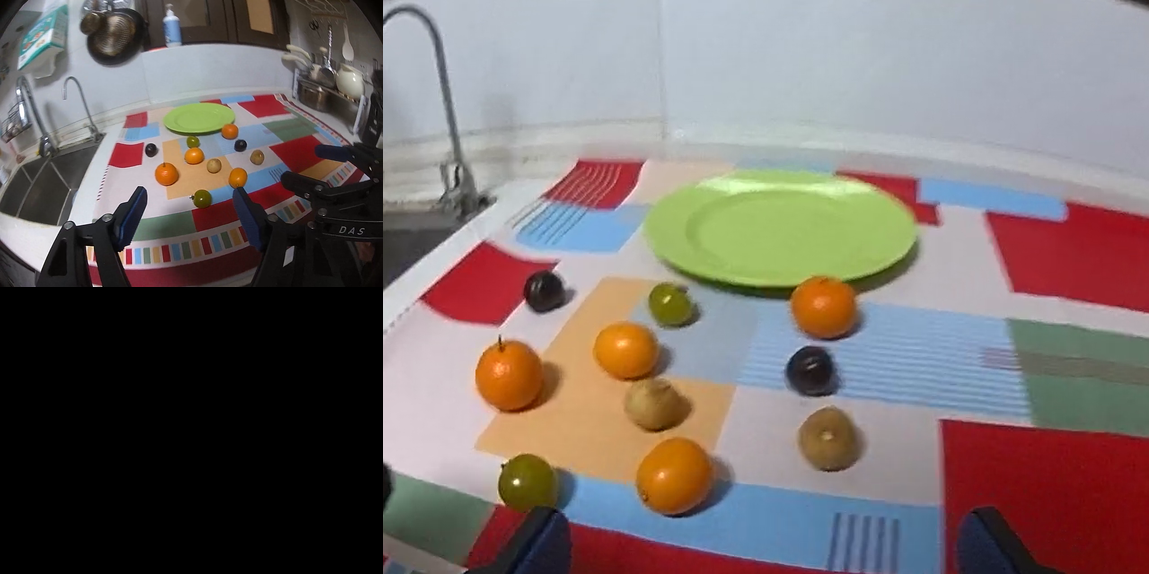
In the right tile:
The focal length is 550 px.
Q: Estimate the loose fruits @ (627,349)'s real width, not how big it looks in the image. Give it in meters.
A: 0.04 m
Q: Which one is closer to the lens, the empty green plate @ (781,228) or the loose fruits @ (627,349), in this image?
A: the loose fruits
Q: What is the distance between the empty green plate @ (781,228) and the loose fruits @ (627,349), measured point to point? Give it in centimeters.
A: 21 cm
